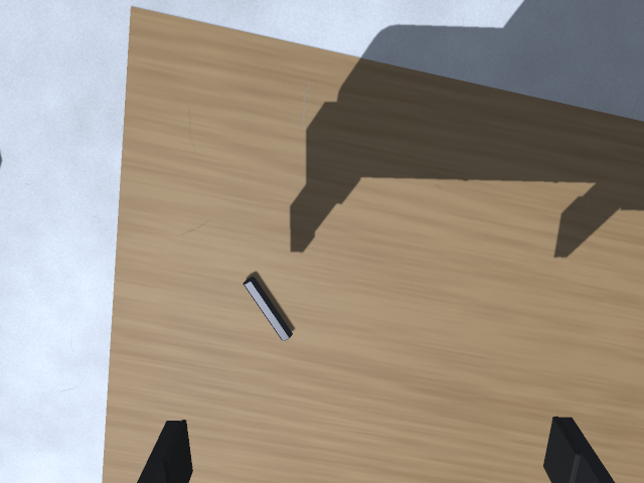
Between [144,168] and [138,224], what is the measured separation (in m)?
0.02

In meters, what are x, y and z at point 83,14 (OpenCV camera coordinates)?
(-0.086, -0.082, 0.180)

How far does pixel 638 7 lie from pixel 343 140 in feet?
0.39

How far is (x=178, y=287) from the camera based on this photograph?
0.21 m

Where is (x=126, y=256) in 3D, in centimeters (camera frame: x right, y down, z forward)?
(-8.1, 0.6, 20.8)

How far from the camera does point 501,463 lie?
23.2cm

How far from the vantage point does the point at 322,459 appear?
0.773 ft

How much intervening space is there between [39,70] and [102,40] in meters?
0.03

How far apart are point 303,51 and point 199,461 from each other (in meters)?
0.19

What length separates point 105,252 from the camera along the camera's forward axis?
0.682 ft

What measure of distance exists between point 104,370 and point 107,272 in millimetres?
49

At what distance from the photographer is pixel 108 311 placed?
0.22 meters

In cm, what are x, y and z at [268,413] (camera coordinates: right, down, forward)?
(-2.5, 8.1, 22.9)

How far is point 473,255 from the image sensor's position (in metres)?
0.20

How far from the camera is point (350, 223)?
0.20m

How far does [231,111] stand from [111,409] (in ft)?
0.49

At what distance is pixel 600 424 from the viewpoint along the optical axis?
0.729 ft

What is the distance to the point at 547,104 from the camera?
0.588ft
